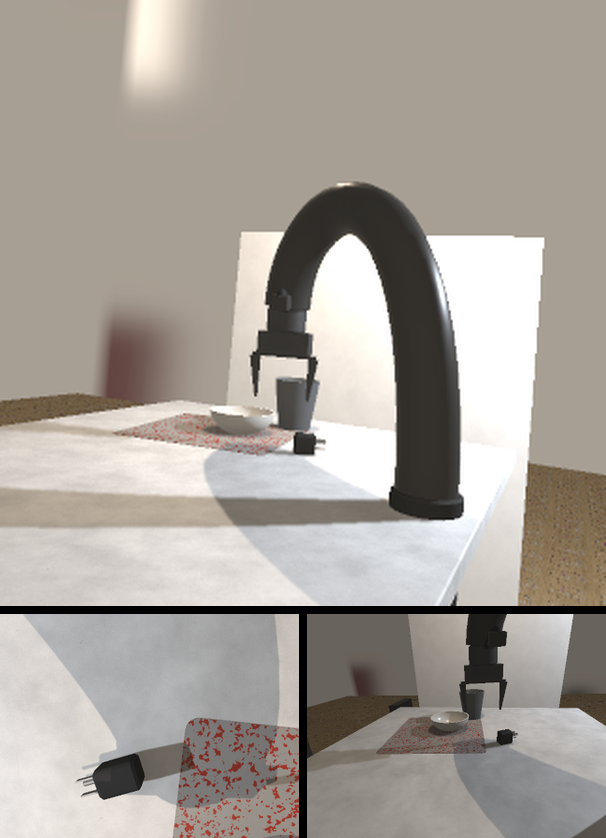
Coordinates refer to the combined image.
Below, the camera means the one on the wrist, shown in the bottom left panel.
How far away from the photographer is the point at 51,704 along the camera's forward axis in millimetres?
236

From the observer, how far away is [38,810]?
0.822 feet

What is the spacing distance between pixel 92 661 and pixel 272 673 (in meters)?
0.15

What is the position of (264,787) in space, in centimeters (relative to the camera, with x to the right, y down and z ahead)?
(10.3, 5.5, 22.8)

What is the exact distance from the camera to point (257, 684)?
218mm

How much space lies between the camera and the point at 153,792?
23.9cm

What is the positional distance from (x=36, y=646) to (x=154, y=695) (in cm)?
10.4

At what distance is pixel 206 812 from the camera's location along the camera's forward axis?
0.24m

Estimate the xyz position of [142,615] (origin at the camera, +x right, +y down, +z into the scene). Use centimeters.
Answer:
(-0.5, -8.9, 22.0)

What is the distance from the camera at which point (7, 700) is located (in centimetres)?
23.9

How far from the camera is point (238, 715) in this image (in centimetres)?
22.3

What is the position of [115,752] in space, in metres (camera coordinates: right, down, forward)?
(-0.030, 0.024, 0.237)

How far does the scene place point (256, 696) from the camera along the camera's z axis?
21.9 cm

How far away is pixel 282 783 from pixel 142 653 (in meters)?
0.17

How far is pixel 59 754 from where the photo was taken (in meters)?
0.24
